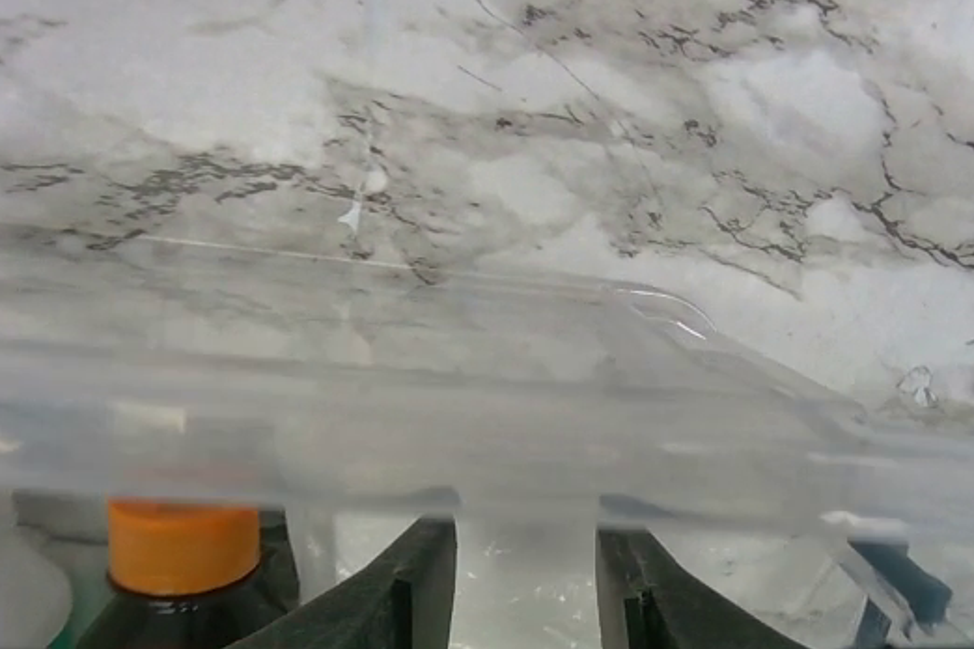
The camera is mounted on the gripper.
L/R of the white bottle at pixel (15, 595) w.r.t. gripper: Left
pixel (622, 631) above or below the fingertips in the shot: Below
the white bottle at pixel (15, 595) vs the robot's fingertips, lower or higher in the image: Lower
